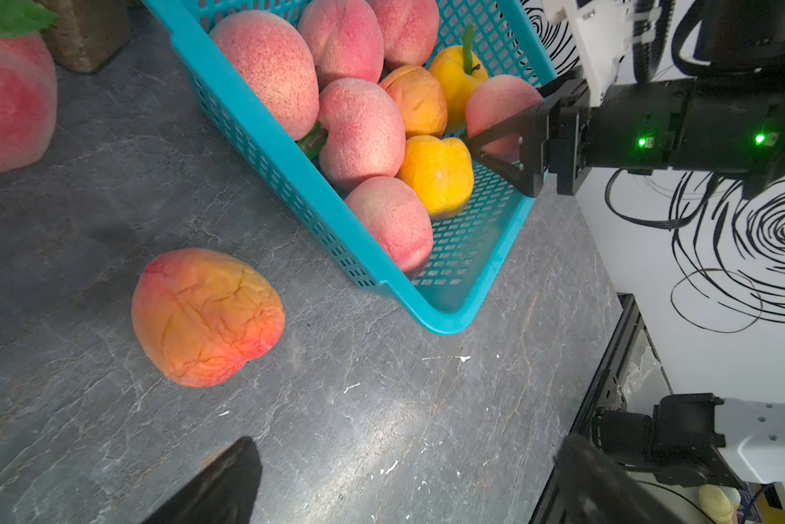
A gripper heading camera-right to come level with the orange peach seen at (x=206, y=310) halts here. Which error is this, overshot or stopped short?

Overshot

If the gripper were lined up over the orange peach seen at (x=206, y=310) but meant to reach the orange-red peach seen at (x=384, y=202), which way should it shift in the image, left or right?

Right

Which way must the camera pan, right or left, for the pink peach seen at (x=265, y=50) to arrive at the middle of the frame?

Left

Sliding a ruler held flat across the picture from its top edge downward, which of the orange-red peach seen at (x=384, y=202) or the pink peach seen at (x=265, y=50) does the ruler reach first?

The pink peach

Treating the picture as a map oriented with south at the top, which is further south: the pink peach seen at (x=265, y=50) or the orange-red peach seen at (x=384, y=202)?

The pink peach

